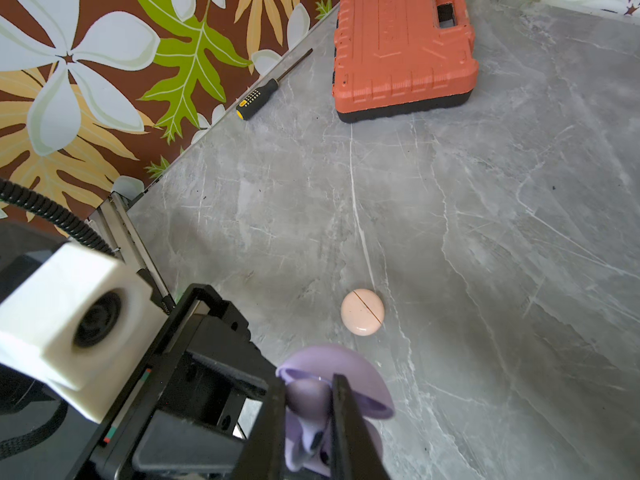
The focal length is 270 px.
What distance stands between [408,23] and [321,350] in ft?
1.550

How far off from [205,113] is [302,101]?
0.228m

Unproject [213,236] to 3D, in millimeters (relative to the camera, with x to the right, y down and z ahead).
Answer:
(-173, -5, 426)

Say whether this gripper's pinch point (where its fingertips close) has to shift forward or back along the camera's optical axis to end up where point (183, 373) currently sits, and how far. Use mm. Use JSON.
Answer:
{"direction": "forward", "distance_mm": 34}

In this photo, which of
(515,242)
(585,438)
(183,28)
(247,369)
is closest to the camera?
(247,369)

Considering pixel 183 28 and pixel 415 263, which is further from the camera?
pixel 183 28

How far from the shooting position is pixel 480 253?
32.7 cm

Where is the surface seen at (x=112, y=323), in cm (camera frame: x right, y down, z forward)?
(-7.3, 2.7, 9.0)

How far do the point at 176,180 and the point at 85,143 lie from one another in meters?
0.154

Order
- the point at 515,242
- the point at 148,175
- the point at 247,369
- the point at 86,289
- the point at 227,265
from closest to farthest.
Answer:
the point at 86,289, the point at 247,369, the point at 515,242, the point at 227,265, the point at 148,175

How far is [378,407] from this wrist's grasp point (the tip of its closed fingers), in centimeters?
3.0

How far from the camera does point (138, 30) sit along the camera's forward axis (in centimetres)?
40.4

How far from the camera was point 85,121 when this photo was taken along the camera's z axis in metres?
0.422

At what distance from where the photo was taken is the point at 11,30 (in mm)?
315

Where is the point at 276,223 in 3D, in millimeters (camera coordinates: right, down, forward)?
(-68, -24, 406)

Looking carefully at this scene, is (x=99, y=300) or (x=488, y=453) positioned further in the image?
(x=488, y=453)

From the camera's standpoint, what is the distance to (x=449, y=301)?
1.035 feet

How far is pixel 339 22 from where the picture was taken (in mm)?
450

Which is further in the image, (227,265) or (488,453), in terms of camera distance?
(227,265)

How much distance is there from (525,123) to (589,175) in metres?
0.093

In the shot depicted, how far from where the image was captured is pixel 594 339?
0.276 meters

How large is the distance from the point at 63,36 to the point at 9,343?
0.493 m

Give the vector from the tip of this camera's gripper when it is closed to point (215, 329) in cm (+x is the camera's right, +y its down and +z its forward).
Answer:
(-4.9, -0.7, 4.3)

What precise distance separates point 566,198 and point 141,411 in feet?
1.422

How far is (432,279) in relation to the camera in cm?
32.8

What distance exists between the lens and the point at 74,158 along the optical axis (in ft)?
1.444

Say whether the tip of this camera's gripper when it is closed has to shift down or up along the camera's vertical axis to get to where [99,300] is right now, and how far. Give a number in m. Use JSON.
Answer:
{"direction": "up", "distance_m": 0.032}
